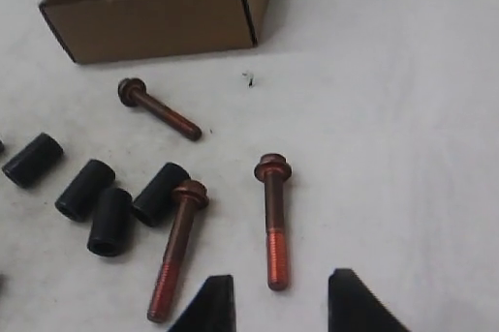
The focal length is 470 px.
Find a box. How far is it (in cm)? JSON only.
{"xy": [158, 17], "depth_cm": 34.2}
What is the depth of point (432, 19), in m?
0.34
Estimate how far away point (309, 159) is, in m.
0.28
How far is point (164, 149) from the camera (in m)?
0.30
